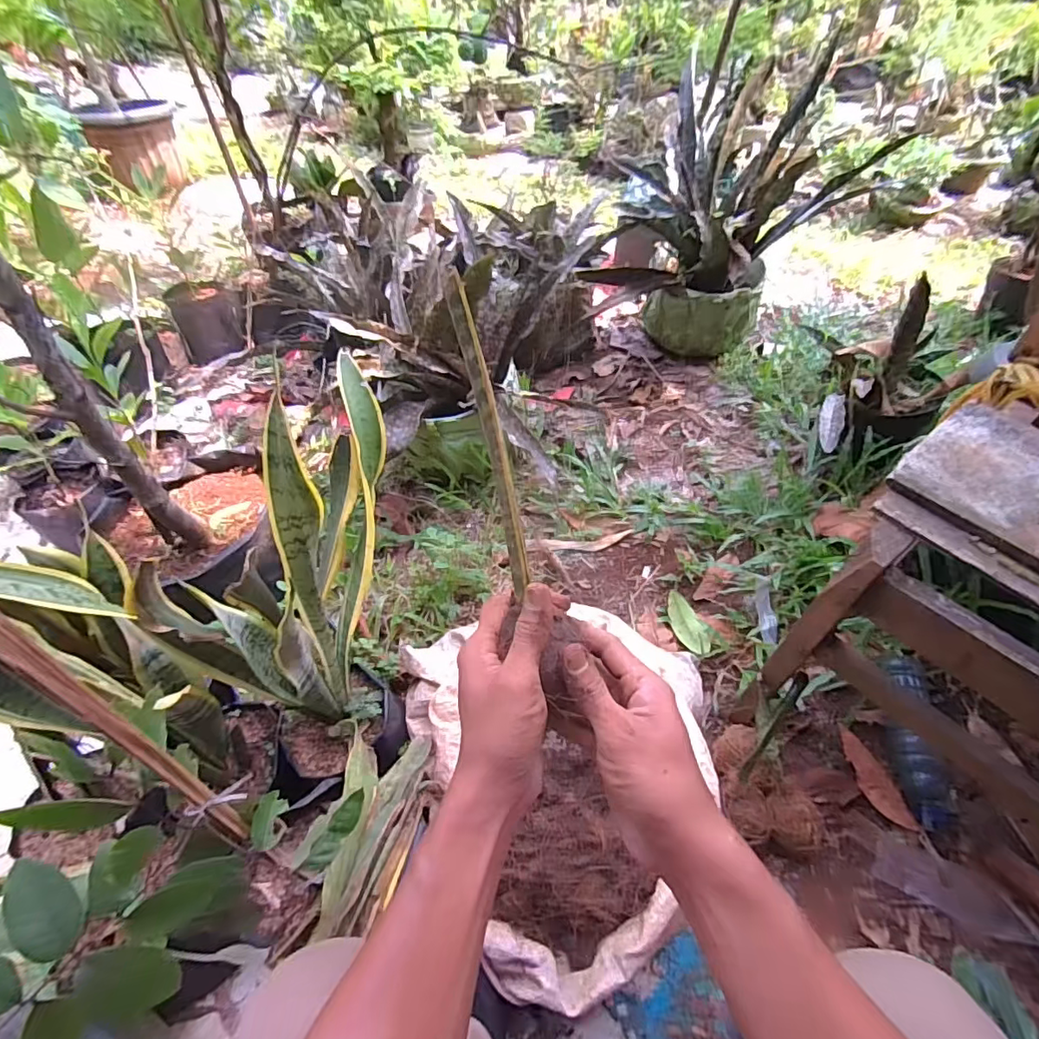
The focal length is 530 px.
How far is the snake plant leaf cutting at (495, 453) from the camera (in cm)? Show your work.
Endpoints: (453, 273), (526, 589)
Physical span ≈ 18.4 cm
Apparent span = sqrt((526 - 453)^2 + (589 - 273)^2) = 324 px
Distance = focal length * physical span / apparent span = 530 * 18.4 / 324 = 30.1 cm
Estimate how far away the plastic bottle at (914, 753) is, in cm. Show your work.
Endpoints: (892, 656), (935, 834)
Physical span ≈ 25.6 cm
Apparent span = sqrt((935 - 892)^2 + (834 - 656)^2) = 183 px
Distance = focal length * physical span / apparent span = 530 * 25.6 / 183 = 74.1 cm
